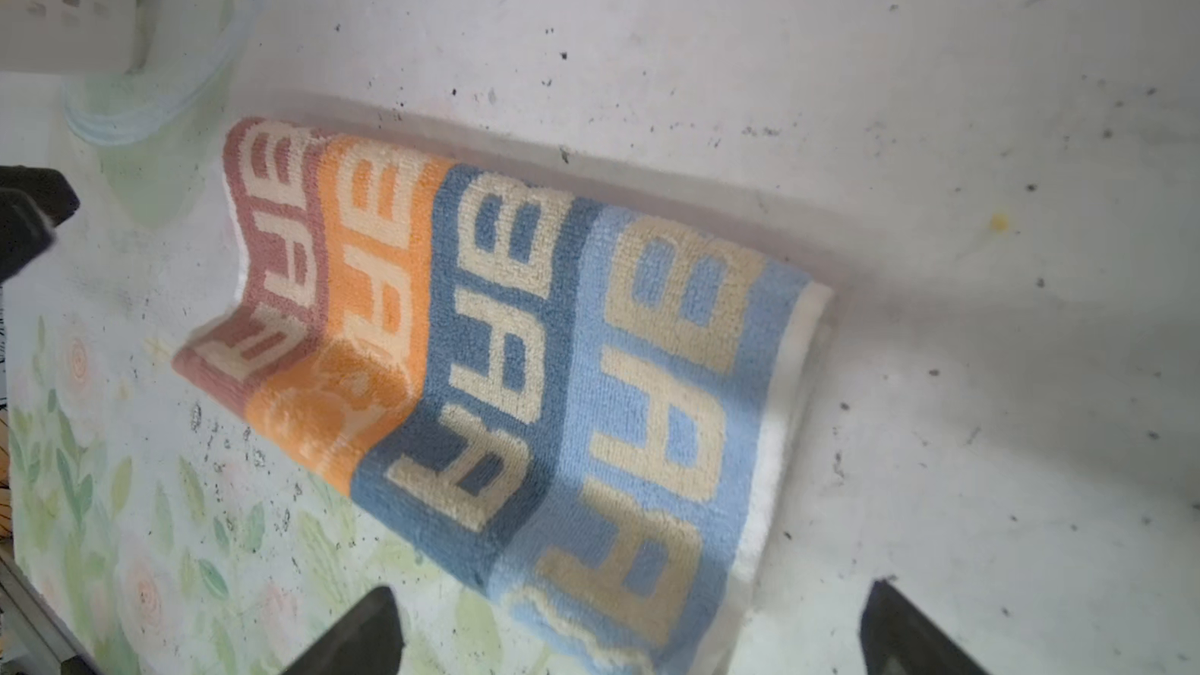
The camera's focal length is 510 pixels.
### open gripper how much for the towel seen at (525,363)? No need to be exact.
12 centimeters

